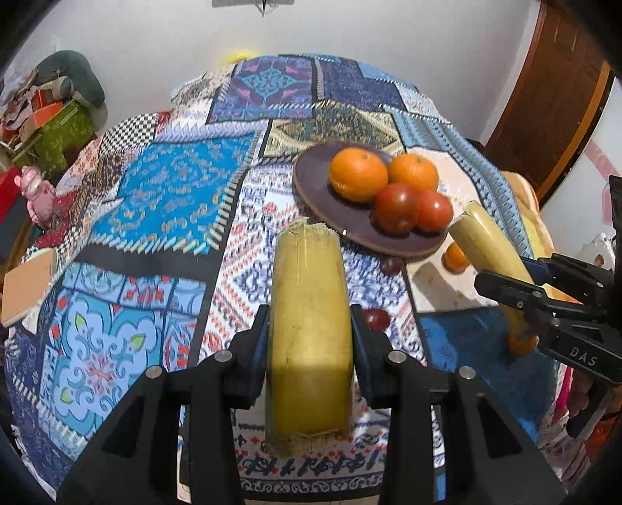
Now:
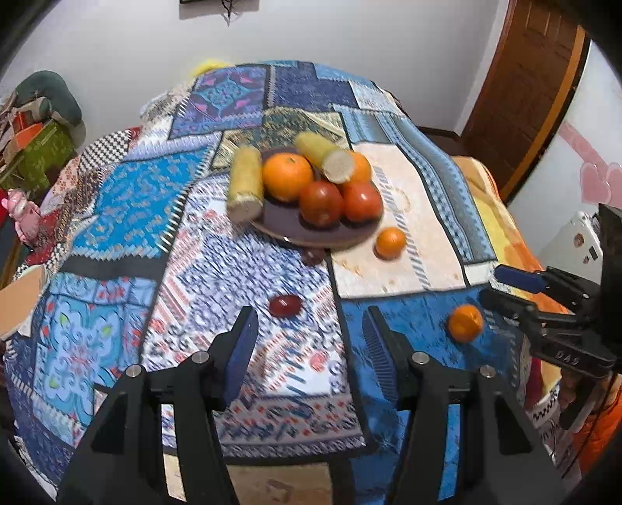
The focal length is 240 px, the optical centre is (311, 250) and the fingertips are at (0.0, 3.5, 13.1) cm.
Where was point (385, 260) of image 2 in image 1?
[453, 273]
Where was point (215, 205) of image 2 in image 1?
[274, 198]
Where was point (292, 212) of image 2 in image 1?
[363, 214]
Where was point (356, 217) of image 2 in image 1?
[429, 226]
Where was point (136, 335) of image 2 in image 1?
[183, 352]
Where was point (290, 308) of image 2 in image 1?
[379, 324]
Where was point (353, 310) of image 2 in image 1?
[431, 326]
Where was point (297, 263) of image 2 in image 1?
[375, 272]
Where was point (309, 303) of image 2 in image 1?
[392, 318]
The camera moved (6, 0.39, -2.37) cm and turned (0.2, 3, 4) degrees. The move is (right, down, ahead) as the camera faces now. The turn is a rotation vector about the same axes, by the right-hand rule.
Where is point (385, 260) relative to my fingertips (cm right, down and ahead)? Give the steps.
In image 1: (453, 273)
Lens distortion: too large to triangulate
Depth by eye: about 25.2 cm
Right of the camera: about 8.0 cm
Down from the camera: about 1.1 cm
From the fingertips = (right, down, depth) - fingertips = (8.0, 1.1, 25.2) - (0.0, 3.5, 13.1) = (8.0, -2.4, 12.1) cm
If I closed now, would that point be between the fingertips? no
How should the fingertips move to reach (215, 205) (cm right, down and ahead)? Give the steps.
In image 1: (274, 198)
Lens distortion: too large to triangulate
Depth by eye: about 26.5 cm
Right of the camera: about -11.4 cm
Down from the camera: about -5.3 cm
From the fingertips = (right, down, depth) - fingertips = (-11.4, -5.3, 26.5) - (0.0, 3.5, 13.1) = (-11.4, -8.8, 13.4) cm
If I closed now, would that point be between the fingertips? no
